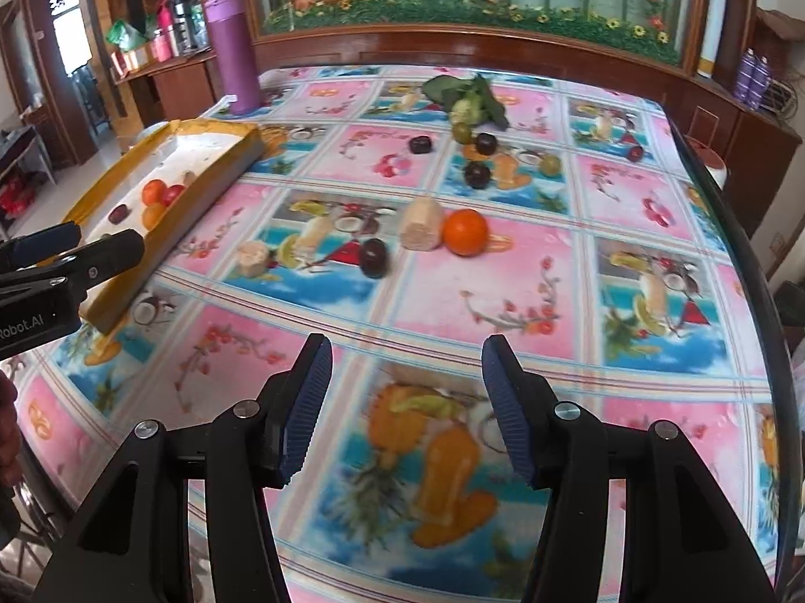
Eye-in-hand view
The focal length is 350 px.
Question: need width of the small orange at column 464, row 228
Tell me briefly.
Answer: The small orange at column 464, row 228 measures 33 mm across.

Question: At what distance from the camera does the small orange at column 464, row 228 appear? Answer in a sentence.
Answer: The picture puts the small orange at column 464, row 228 at a depth of 253 mm.

